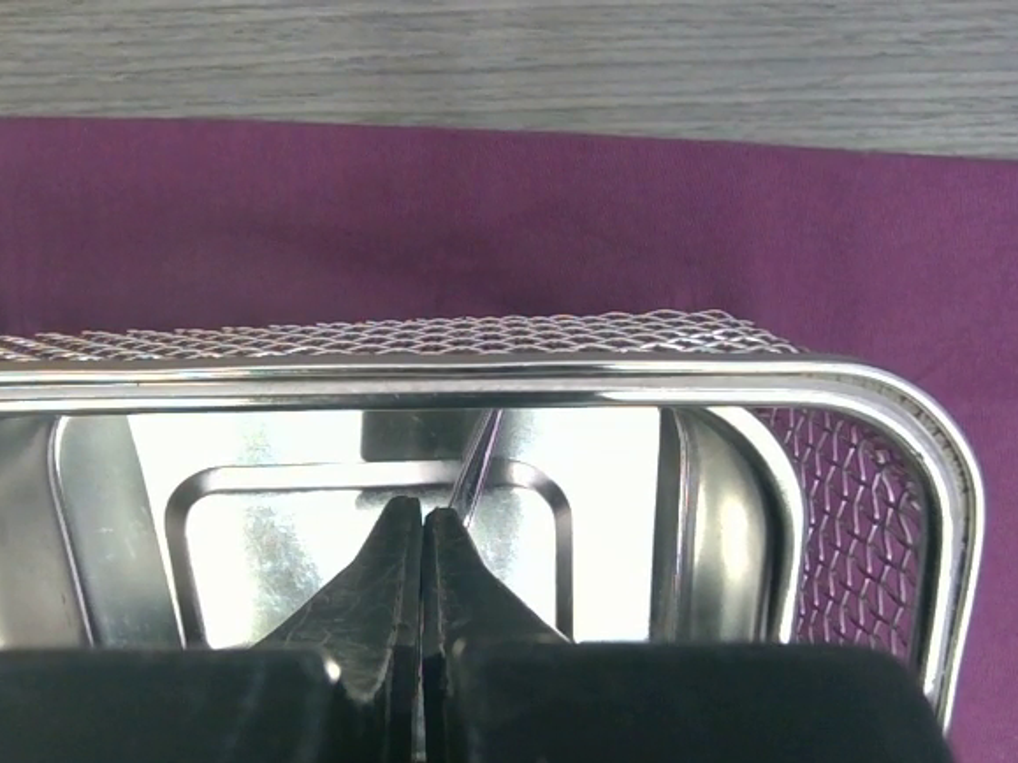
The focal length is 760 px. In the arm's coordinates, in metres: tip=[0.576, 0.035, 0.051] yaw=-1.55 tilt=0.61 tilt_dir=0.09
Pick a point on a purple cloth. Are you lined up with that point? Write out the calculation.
Purple cloth: at (981, 273)
Where the gripper would land if it went straight down: (428, 483)
Gap right in the image ≈ 0.114 m
Gap up in the image ≈ 0.048 m
Image right, in the arm's axes = (cos(yaw), sin(yaw)) = (cos(-1.55), sin(-1.55)) = (0.021, -1.000)
Image up, in the arm's axes = (-sin(yaw), cos(yaw)) = (1.000, 0.021)
Move = gap right × image right + gap up × image up = 0.114 × (0.021, -1.000) + 0.048 × (1.000, 0.021) = (0.050, -0.113) m
New position = tip + move = (0.576, 0.035) + (0.050, -0.113) = (0.626, -0.078) m
Distance to move = √(0.050² + (-0.113)²) = 0.124 m
Lined up (within 0.02 m)? 0.124 ≥ 0.02, so no
